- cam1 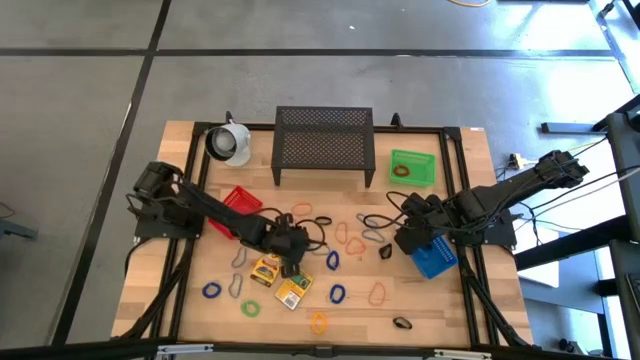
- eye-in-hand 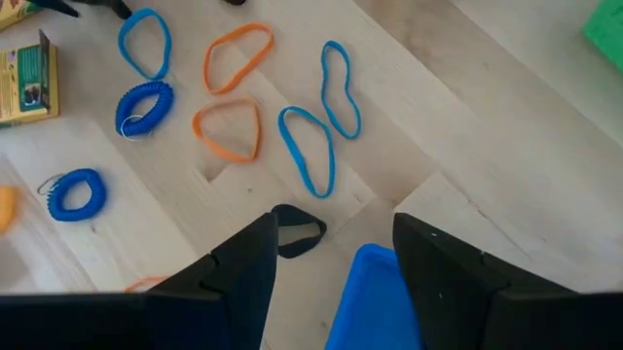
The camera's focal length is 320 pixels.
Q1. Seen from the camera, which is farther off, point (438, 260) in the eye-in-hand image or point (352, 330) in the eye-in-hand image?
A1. point (352, 330) in the eye-in-hand image

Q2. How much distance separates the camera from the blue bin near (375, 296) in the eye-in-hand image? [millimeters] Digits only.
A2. 232

